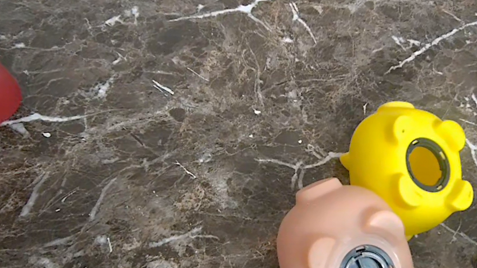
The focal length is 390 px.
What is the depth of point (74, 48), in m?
0.41
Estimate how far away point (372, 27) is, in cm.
55.0
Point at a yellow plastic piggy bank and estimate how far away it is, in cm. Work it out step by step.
Location: (403, 157)
Edge pixels: (366, 117), (462, 209)
Apparent size = sqrt((462 - 366)^2 + (209 - 117)^2) = 133 px
Physical size: about 11.1 cm
Distance from the camera = focal length * physical size / apparent size = 390 * 11.1 / 133 = 32.5 cm
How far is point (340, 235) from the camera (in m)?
0.28
